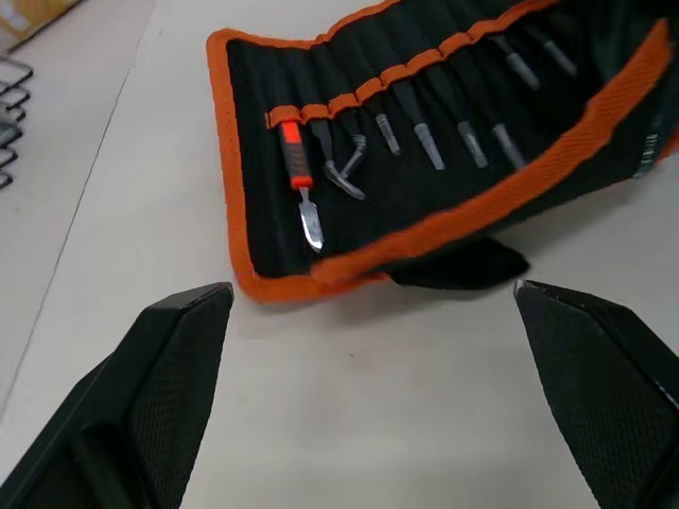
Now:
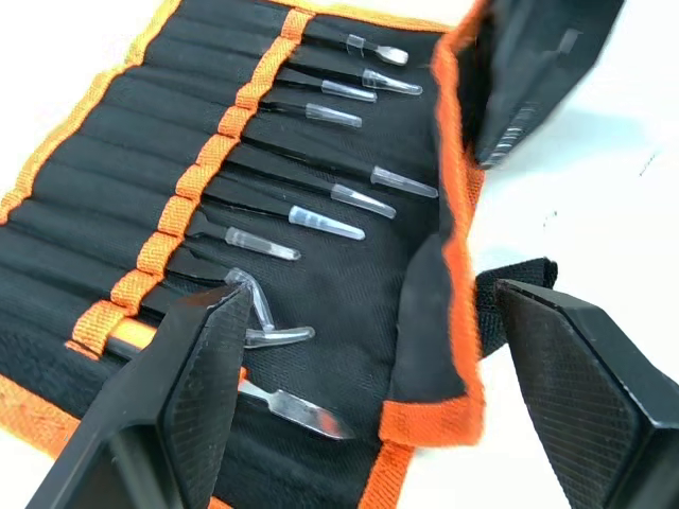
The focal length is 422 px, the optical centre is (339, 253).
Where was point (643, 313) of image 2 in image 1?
out of view
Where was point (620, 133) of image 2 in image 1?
out of view
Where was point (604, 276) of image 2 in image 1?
out of view
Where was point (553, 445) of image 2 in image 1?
on the gripper
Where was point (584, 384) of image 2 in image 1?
on the gripper
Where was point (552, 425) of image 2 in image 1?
on the gripper
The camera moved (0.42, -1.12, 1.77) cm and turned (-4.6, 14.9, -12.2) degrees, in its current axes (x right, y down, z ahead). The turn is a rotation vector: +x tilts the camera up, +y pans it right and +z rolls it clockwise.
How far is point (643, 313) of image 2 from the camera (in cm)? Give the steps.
Match in image 1: out of view, so can't triangulate
Estimated depth ≈ 12.9 cm
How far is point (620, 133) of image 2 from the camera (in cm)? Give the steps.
Match in image 1: out of view, so can't triangulate
Estimated depth ≈ 16.2 cm
